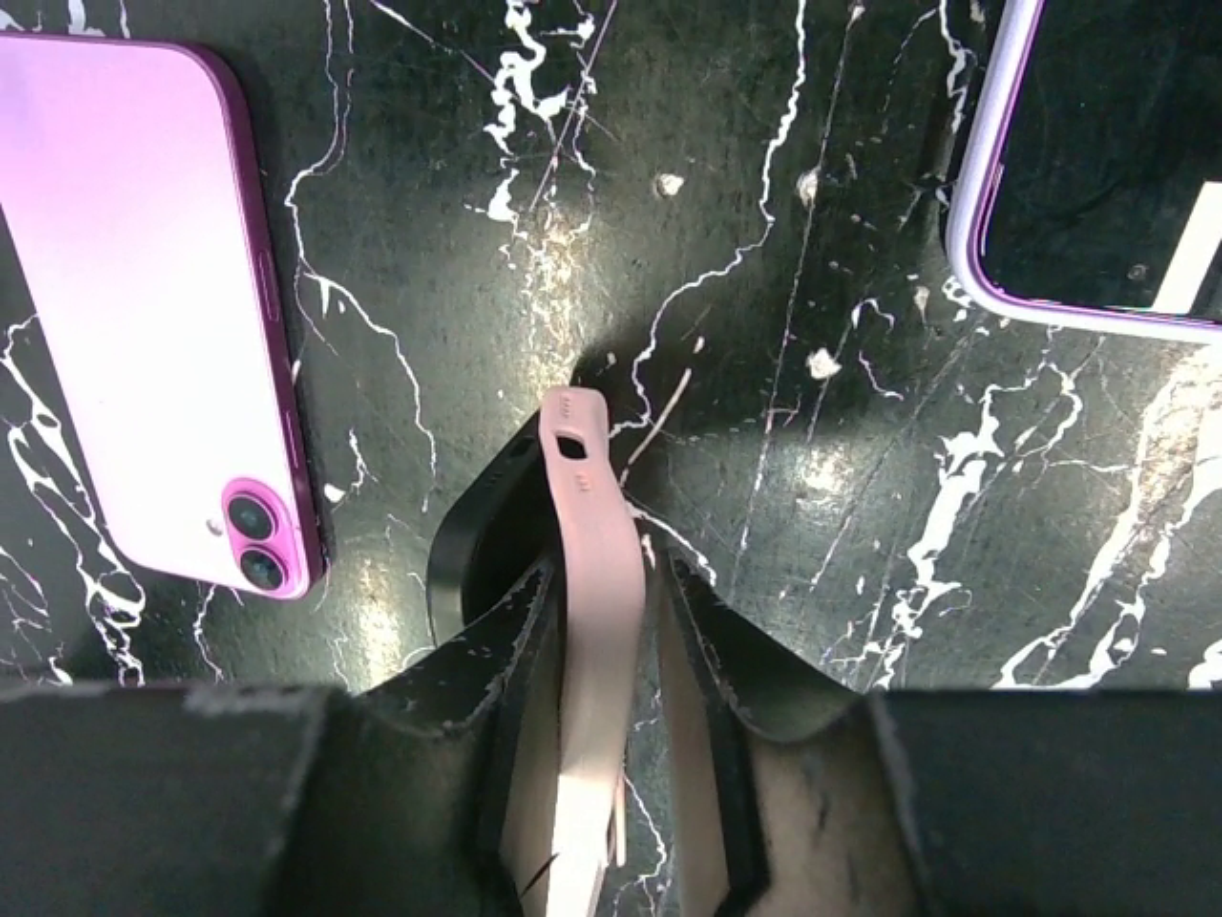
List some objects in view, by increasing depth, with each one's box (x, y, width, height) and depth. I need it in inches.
- pink smartphone: [945, 0, 277, 342]; 4.8 in
- pink smartphone: [0, 34, 323, 564]; 6.8 in

